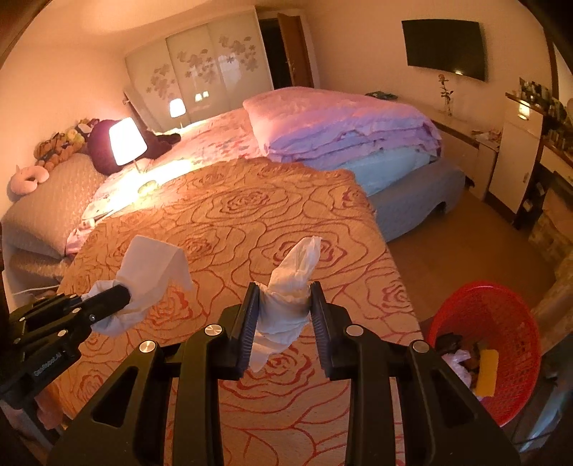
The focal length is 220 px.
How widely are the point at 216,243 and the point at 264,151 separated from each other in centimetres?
56.5

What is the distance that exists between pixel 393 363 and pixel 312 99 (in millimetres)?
1364

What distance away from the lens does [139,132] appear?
2.479 ft

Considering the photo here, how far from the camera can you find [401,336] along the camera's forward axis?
160mm

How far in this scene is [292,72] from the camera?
9.831 feet

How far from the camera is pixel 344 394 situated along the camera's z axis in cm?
13.6

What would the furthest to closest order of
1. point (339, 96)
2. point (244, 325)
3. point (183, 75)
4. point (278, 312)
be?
point (183, 75) → point (339, 96) → point (278, 312) → point (244, 325)

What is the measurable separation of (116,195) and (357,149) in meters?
1.21

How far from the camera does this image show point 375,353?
63 millimetres

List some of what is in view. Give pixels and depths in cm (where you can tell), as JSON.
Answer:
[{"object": "red mesh basket", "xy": [509, 301]}, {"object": "rose-patterned bedspread", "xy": [222, 215], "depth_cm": 33.7}, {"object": "folded pink quilt", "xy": [344, 125], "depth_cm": 73.6}]

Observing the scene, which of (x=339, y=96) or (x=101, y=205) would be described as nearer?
(x=101, y=205)

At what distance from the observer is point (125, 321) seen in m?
0.13

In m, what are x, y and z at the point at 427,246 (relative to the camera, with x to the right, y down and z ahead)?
(0.708, 0.048, 0.925)

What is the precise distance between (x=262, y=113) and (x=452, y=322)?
1.16 metres

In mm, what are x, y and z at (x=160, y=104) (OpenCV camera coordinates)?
(-2018, -2148, 2705)

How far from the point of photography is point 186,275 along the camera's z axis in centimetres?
16.5

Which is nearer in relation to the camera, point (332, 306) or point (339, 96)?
point (332, 306)

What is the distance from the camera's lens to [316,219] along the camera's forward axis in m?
0.29
